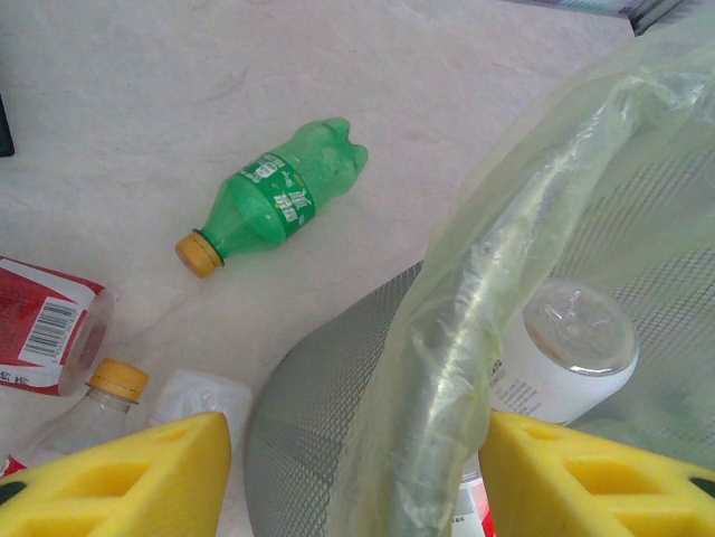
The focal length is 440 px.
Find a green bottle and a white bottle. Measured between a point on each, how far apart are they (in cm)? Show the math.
Green bottle: pixel (274, 195), depth ~ 29.9 cm
White bottle: pixel (95, 422), depth ~ 25.7 cm
Gap across the image ~ 17.2 cm
Depth gap = 29.9 - 25.7 = 4.2 cm
Distance = sqrt(gap across the image**2 + depth gap**2) = sqrt(17.2**2 + 4.2**2) = 17.7 cm
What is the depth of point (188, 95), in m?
0.359
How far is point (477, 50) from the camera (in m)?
0.496
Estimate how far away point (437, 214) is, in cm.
41.9
